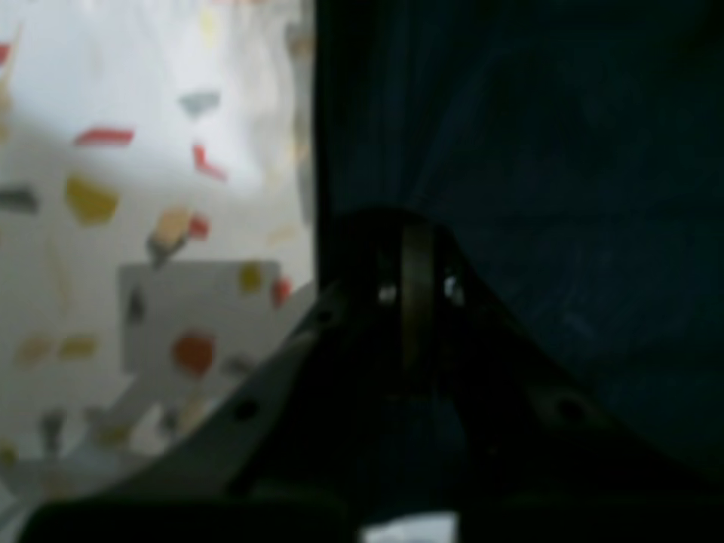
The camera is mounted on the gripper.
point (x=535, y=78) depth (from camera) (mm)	102
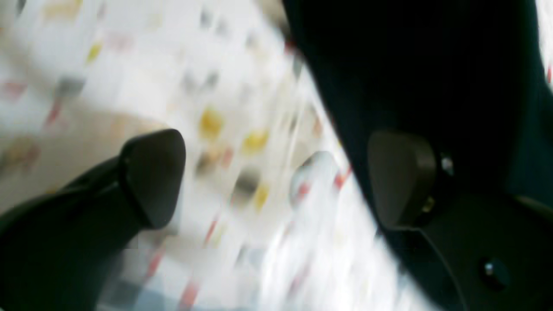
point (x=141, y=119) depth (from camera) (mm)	110
